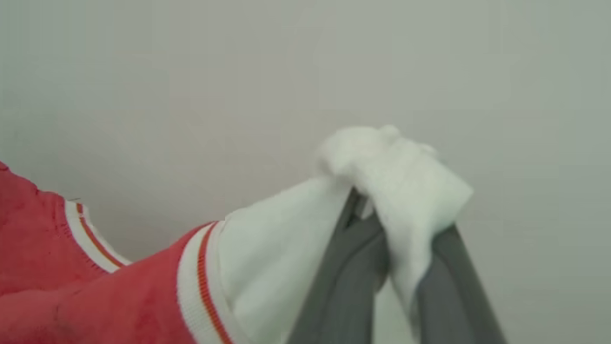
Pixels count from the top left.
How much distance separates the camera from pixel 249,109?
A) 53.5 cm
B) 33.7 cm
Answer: B)
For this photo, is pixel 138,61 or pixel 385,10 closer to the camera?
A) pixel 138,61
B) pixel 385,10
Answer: B)
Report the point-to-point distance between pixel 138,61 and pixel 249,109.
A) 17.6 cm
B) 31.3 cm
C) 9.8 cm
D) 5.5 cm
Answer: C)
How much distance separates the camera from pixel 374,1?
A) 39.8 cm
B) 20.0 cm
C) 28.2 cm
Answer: C)
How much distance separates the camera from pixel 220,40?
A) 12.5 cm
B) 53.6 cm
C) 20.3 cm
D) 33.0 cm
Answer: D)
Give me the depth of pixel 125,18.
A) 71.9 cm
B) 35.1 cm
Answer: B)
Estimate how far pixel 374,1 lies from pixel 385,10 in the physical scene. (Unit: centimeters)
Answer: 1.0 cm
